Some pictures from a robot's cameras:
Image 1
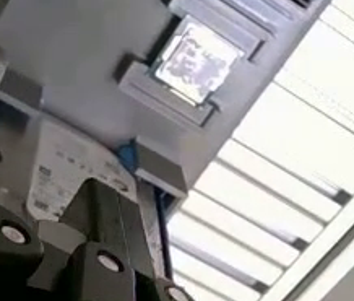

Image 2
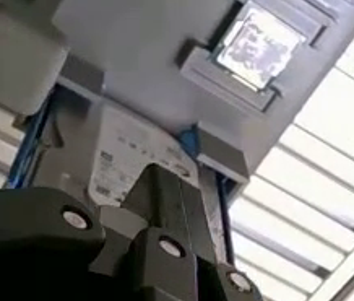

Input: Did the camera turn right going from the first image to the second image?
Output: no
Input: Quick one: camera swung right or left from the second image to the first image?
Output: right
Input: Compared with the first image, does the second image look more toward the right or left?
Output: left
